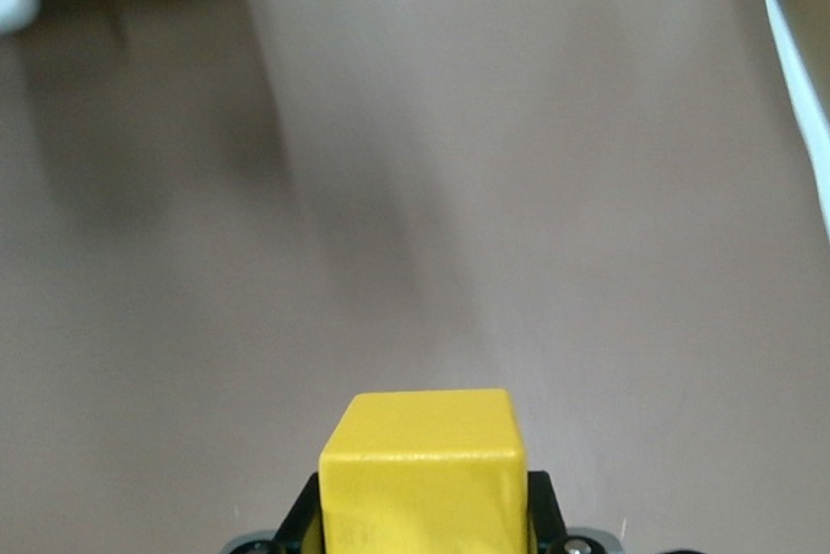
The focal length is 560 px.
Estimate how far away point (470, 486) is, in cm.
13.2
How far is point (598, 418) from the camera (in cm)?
40.5
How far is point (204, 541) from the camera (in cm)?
39.4
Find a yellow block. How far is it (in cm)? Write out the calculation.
Location: (423, 472)
Edge pixels: (323, 518), (526, 512)
Size in the image = √((526 - 323)² + (518 - 512)²) = 203 px
Physical size ≈ 4.8 cm
Depth = focal length × physical size / size in the image = 560 × 4.8 / 203 = 13.2 cm
